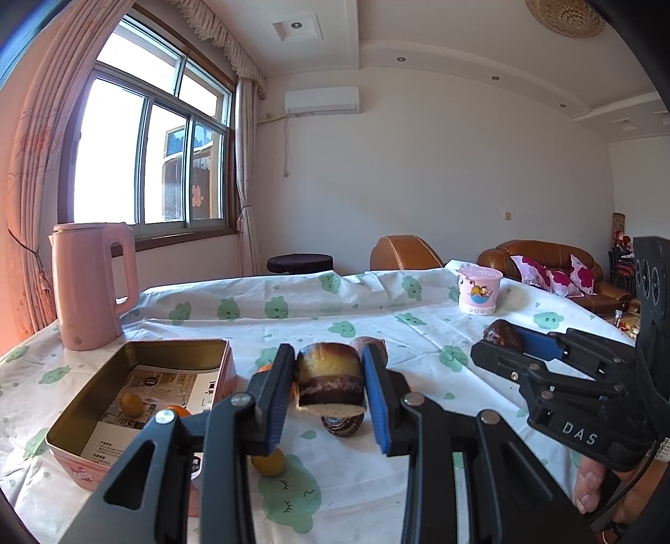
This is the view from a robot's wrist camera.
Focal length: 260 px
Quick check: how far is the point at (188,98) from the point at (181,342)? In metres, please. A rough figure will do.

2.2

Say how far the point at (221,250) is from the point at (345,175). In metres, please. A rough figure will do.

1.4

What's the extra depth of the point at (345,175) beyond the point at (181,342)? In metres, please. A rough figure will do.

2.2

Going by depth from the camera, is the point at (188,98) the nearer one relative to the point at (369,213)? Return a boolean.

True

Depth to the point at (329,296), please. In metres, please. A rough figure will do.

0.5

